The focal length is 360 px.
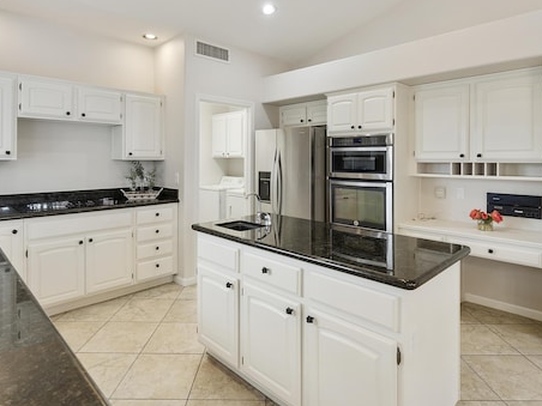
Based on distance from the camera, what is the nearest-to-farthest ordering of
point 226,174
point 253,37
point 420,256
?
point 420,256, point 253,37, point 226,174

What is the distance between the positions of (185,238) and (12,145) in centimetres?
187

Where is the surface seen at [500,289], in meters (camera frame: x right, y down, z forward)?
(2.22, 0.83, 3.50)

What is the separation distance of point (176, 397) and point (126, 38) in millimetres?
3797

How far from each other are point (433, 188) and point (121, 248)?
3.32 metres

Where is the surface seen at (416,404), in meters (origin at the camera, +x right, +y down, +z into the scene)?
(0.61, 0.84, 1.53)

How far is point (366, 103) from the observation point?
11.8 feet

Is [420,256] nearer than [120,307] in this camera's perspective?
Yes

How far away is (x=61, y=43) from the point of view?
146 inches

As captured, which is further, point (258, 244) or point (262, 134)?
point (262, 134)

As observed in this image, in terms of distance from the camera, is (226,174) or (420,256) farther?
(226,174)

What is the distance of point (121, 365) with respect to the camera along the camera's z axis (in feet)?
8.38

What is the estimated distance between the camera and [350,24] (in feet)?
13.6

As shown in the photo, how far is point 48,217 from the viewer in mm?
3191

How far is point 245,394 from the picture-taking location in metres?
2.23

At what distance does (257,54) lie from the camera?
4570 millimetres

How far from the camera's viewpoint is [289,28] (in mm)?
4062

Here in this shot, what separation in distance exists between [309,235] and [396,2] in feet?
10.2

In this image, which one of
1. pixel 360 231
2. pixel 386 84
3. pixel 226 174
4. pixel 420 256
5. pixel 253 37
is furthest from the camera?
pixel 226 174

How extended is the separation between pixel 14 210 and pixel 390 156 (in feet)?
11.7

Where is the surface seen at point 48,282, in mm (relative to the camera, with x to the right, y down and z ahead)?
(-2000, 706, 3241)

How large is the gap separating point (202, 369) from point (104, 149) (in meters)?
2.80

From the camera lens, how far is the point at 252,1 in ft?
11.5
